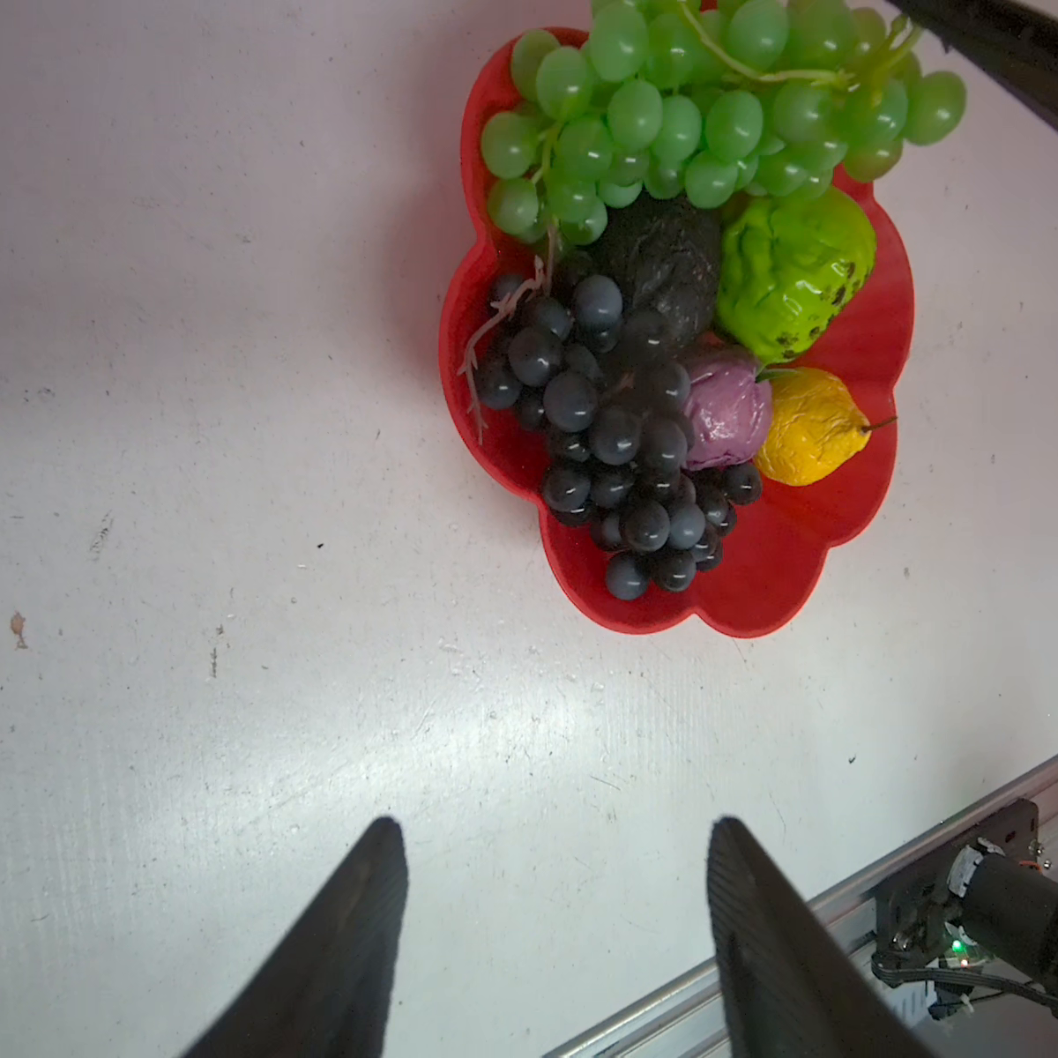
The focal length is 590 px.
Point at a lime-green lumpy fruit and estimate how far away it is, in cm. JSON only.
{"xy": [800, 244], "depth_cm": 24.4}
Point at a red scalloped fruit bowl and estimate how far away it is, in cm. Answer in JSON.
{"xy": [800, 523], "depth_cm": 30.2}
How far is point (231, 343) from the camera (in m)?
0.210
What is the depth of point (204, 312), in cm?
20.6
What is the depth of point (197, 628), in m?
0.211
